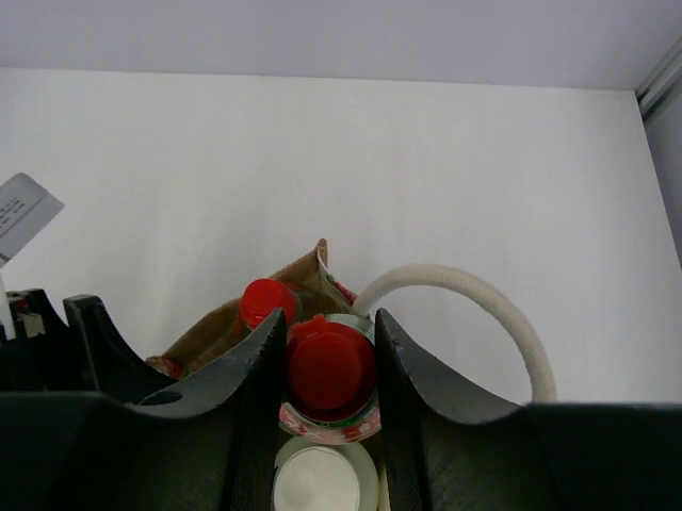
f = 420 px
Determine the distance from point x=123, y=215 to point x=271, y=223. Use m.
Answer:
0.173 m
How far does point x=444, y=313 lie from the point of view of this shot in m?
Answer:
0.421 m
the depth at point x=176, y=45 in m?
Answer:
0.519 m
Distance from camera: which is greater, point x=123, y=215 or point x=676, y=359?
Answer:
point x=123, y=215
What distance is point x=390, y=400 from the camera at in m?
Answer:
0.104 m
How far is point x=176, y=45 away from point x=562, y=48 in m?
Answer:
0.466 m
